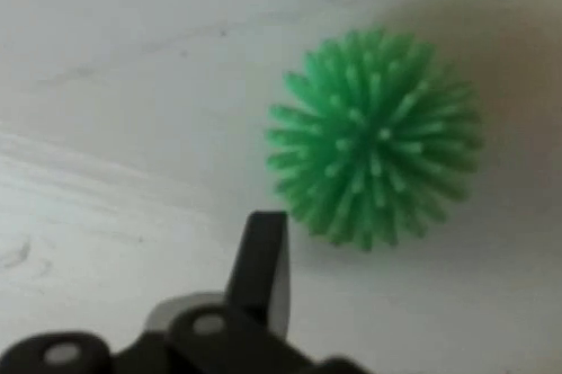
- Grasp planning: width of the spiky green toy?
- 1.4 inches
